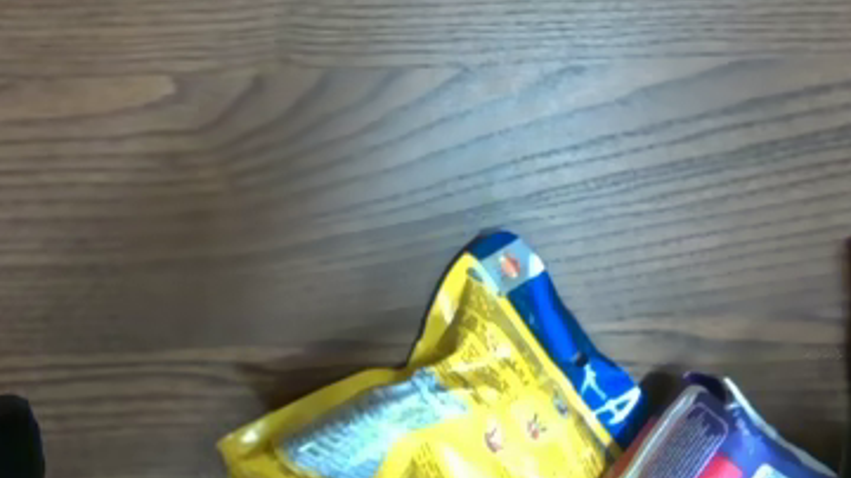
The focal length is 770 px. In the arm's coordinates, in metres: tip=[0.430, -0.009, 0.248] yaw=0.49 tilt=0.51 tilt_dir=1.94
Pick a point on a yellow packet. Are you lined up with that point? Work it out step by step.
Yellow packet: pixel (417, 474)
Where the gripper would land: (388, 271)
Error right in the picture ≈ 0.012 m
Error up in the picture ≈ -0.081 m
Picture right, in the arm's axes = (cos(yaw), sin(yaw)) = (cos(0.49), sin(0.49)) = (0.882, 0.471)
Picture up, in the arm's axes = (-sin(yaw), cos(yaw)) = (-0.471, 0.882)
Move = error right × picture right + error up × picture up = 0.012 × (0.882, 0.471) + (-0.081) × (-0.471, 0.882) = (0.049, -0.066) m
Target = tip + move = (0.430, -0.009) + (0.049, -0.066) = (0.479, -0.075) m
Length of the move = √(0.049² + (-0.066)²) = 0.082 m
Lined up (within 0.02 m)? 0.082 ≥ 0.02, so no
